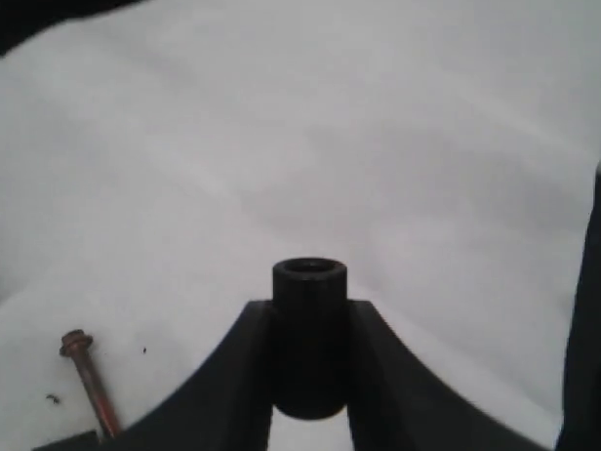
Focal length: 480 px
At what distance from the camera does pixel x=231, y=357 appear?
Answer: It's roughly 8.9 cm from the lens.
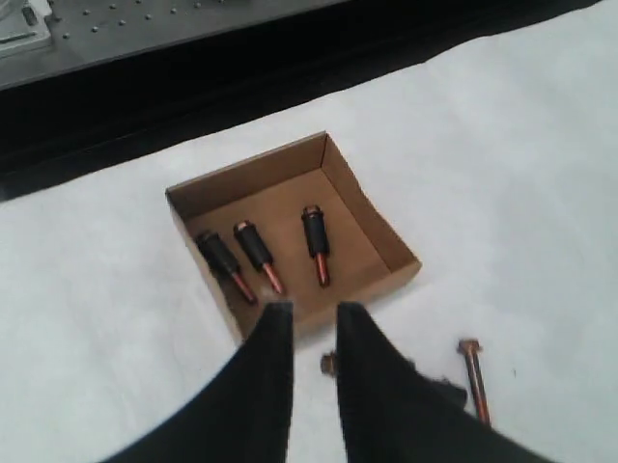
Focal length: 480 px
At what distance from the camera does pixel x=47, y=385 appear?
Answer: It's roughly 33.4 cm from the lens.
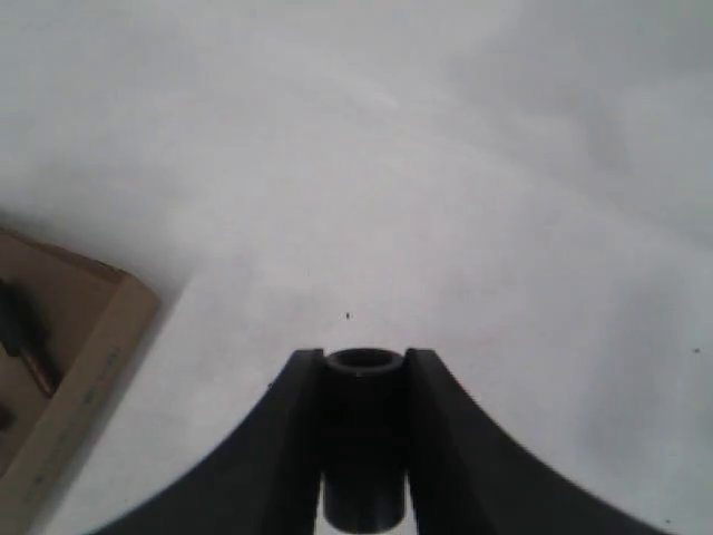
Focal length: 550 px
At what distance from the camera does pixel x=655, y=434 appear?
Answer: It's roughly 31.2 cm from the lens.
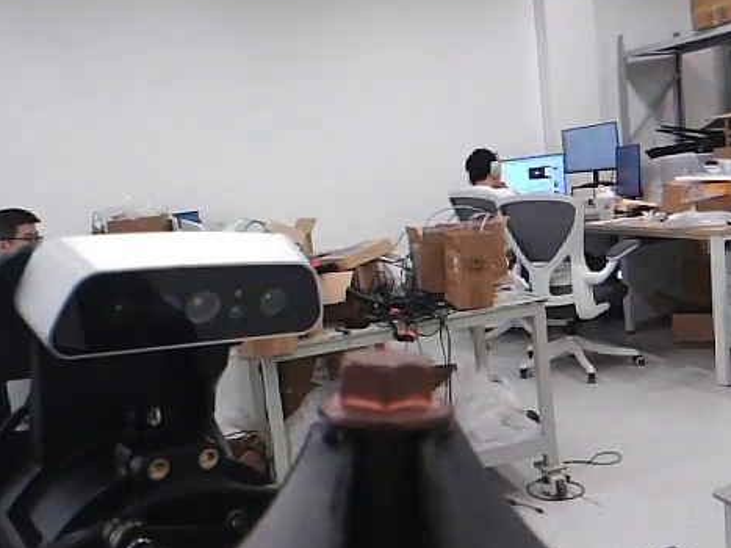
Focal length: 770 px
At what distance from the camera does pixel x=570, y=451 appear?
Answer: It's roughly 297.6 cm from the lens.
